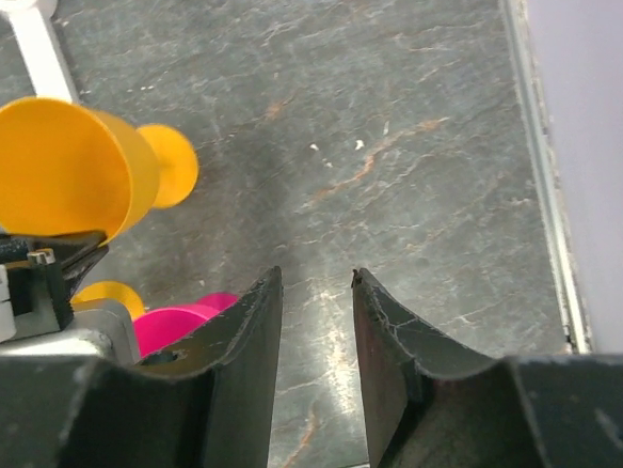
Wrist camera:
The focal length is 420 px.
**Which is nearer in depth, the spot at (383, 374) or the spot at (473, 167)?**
the spot at (383, 374)

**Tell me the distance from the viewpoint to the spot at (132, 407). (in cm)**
3.9 cm

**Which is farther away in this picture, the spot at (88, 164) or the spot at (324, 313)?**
the spot at (324, 313)

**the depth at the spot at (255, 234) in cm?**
42.4 cm

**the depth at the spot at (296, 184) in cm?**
43.0 cm

